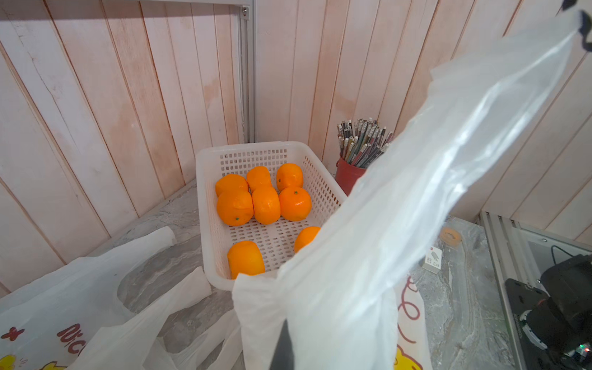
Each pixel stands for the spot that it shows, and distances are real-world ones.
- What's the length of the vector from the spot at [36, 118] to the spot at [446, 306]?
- 70.8 cm.
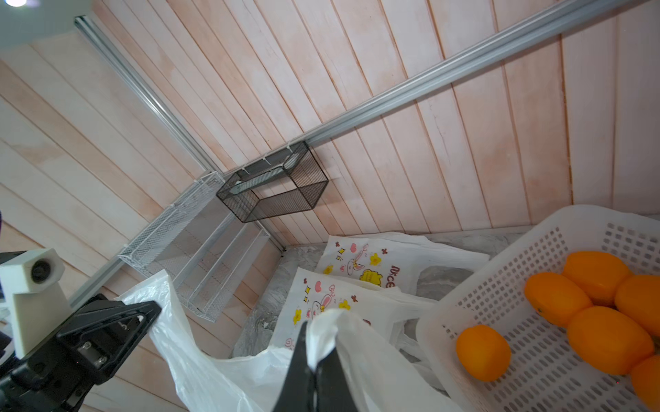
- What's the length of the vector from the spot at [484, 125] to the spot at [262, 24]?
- 50.5 cm.
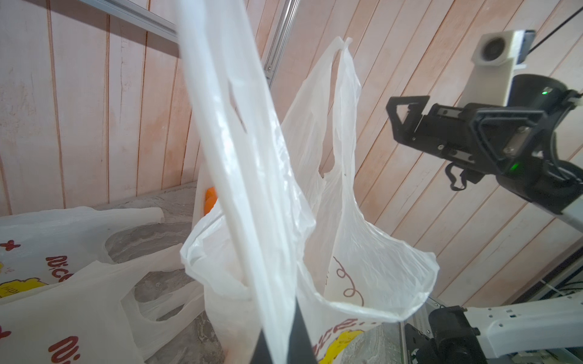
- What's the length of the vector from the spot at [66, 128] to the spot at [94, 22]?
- 18.0 cm.
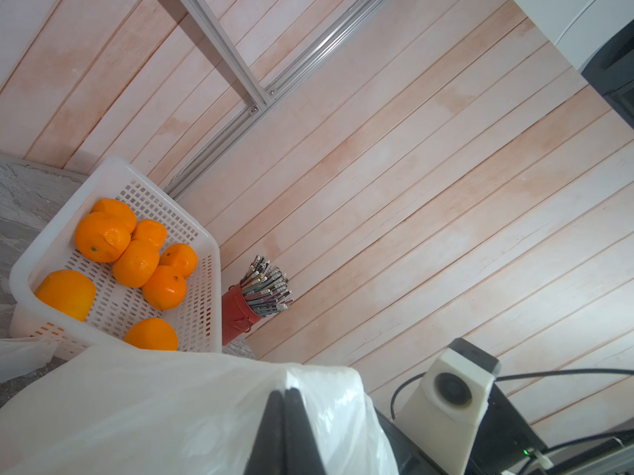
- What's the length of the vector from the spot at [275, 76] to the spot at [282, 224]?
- 34.8 cm.
